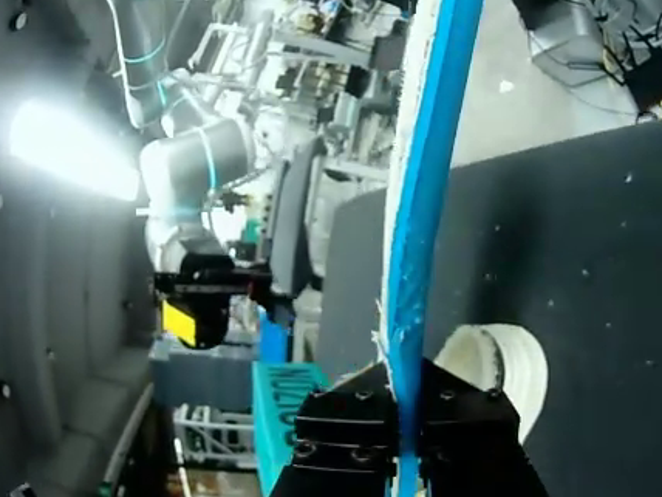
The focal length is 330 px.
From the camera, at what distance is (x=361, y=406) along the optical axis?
8.1cm

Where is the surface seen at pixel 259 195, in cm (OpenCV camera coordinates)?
(-97.9, -68.8, 428.2)

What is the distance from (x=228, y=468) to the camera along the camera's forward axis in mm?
3653

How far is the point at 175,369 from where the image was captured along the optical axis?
1.706m

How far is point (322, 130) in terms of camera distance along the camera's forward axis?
3620 mm

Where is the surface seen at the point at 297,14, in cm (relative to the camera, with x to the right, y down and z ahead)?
(-69.4, -338.1, 391.9)

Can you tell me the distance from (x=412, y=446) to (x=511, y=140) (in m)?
1.355

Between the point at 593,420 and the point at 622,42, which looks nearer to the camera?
the point at 593,420

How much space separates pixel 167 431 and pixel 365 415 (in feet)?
18.003

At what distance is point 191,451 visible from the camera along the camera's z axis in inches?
142.89

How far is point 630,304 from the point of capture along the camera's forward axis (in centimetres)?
12.6

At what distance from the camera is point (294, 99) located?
3545 millimetres

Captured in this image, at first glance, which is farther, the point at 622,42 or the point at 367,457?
the point at 622,42

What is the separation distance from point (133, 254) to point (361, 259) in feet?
16.364

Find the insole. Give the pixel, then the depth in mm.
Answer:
(430, 129), 60 mm

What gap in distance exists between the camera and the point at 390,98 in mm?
2146

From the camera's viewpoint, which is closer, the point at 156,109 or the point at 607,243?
the point at 607,243

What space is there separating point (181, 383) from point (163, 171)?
1.756 meters
